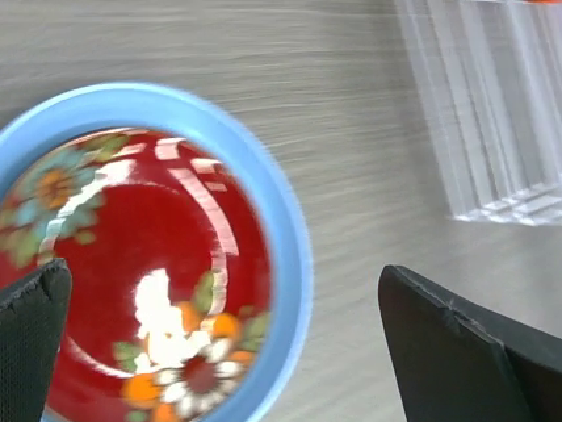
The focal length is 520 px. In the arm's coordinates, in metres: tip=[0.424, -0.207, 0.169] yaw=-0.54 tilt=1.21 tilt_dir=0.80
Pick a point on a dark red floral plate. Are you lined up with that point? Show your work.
Dark red floral plate: at (135, 182)
Where the gripper would land if it went straight down: (94, 303)
Error right in the image: about 0.016 m
Error up in the image: about 0.063 m
Image right, in the arm's axes = (cos(yaw), sin(yaw)) = (cos(-0.54), sin(-0.54)) = (0.858, -0.514)
Image up, in the arm's axes = (-sin(yaw), cos(yaw)) = (0.514, 0.858)
Move = error right * image right + error up * image up = 0.016 * (0.858, -0.514) + 0.063 * (0.514, 0.858) = (0.046, 0.046) m
Target = tip + move = (0.424, -0.207) + (0.046, 0.046) = (0.470, -0.161) m
Length of the move = sqrt(0.046^2 + 0.046^2) = 0.065 m
Lined up (within 0.02 m)? 0.065 >= 0.02, so no
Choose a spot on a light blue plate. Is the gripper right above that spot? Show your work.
Light blue plate: at (112, 105)
Where the gripper would land if it went straight down: (94, 303)
Error right in the image: about -0.001 m
Error up in the image: about 0.101 m
Image right, in the arm's axes = (cos(yaw), sin(yaw)) = (cos(-0.54), sin(-0.54)) = (0.858, -0.514)
Image up, in the arm's axes = (-sin(yaw), cos(yaw)) = (0.514, 0.858)
Move = error right * image right + error up * image up = -0.001 * (0.858, -0.514) + 0.101 * (0.514, 0.858) = (0.051, 0.087) m
Target = tip + move = (0.424, -0.207) + (0.051, 0.087) = (0.475, -0.120) m
Length of the move = sqrt(0.051^2 + 0.087^2) = 0.101 m
Lined up (within 0.02 m)? 0.101 >= 0.02, so no
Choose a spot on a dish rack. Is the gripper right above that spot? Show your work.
Dish rack: at (541, 99)
Where the gripper would land if it went straight down: (94, 303)
Error right in the image: about 0.254 m
Error up in the image: about 0.134 m
Image right, in the arm's axes = (cos(yaw), sin(yaw)) = (cos(-0.54), sin(-0.54)) = (0.858, -0.514)
Image up, in the arm's axes = (-sin(yaw), cos(yaw)) = (0.514, 0.858)
Move = error right * image right + error up * image up = 0.254 * (0.858, -0.514) + 0.134 * (0.514, 0.858) = (0.287, -0.016) m
Target = tip + move = (0.424, -0.207) + (0.287, -0.016) = (0.711, -0.223) m
Length of the move = sqrt(0.287^2 + (-0.016)^2) = 0.287 m
Lined up (within 0.02 m)? 0.287 >= 0.02, so no
